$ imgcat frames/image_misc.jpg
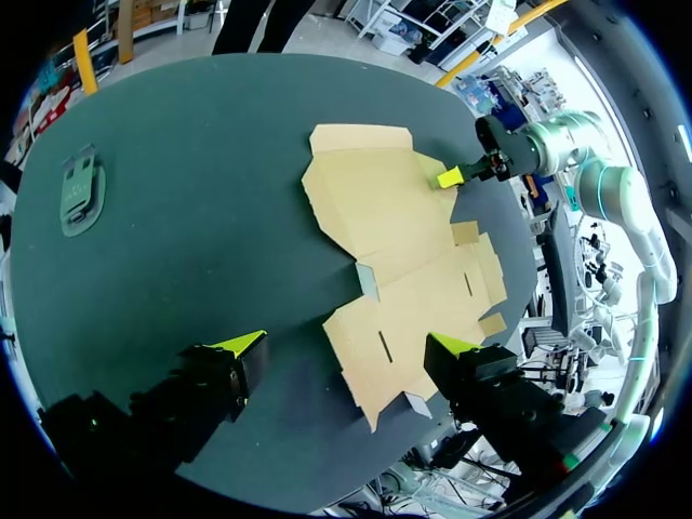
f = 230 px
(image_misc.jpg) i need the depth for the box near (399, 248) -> 286 mm
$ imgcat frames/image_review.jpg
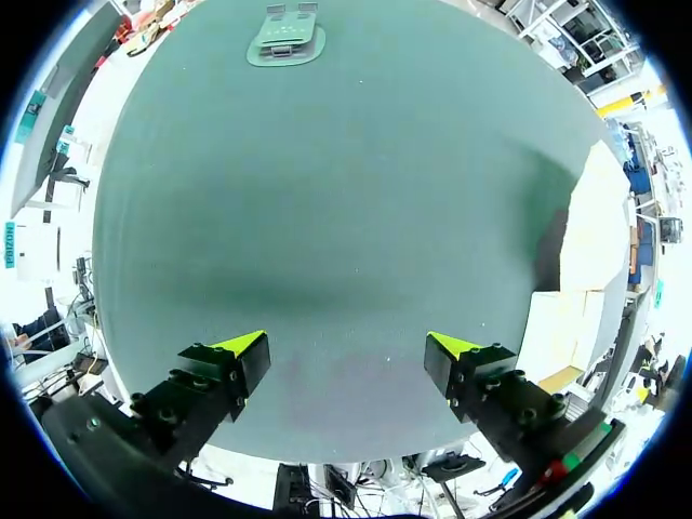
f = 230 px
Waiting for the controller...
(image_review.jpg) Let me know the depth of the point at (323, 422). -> 178 mm
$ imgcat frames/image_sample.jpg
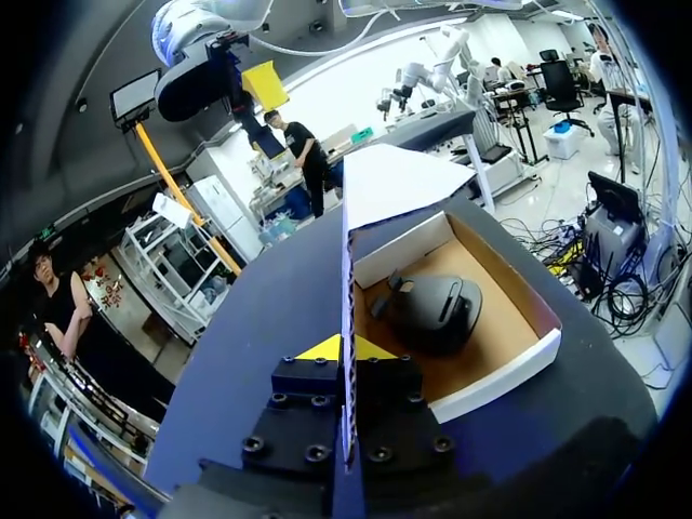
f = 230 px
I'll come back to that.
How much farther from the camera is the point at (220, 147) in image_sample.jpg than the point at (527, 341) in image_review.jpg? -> 4128 mm
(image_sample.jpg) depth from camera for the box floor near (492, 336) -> 143 mm
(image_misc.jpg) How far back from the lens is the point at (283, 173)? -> 238 mm
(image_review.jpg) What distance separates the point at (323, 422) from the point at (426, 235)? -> 201 mm
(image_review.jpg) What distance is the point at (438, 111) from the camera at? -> 178 mm
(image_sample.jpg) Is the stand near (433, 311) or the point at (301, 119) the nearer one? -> the stand near (433, 311)
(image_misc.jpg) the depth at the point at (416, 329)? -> 273 mm
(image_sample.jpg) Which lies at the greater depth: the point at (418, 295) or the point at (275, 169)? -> the point at (275, 169)
